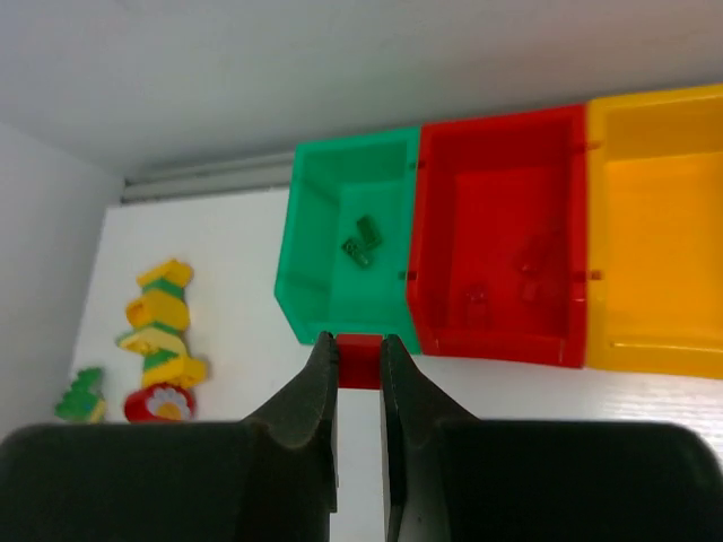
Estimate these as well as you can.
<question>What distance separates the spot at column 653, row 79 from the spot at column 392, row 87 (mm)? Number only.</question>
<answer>227</answer>
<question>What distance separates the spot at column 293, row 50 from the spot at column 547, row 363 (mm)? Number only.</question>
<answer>341</answer>
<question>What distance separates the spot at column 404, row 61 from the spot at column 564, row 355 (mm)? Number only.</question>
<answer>282</answer>
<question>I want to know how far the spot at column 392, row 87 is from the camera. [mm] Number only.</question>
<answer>434</answer>
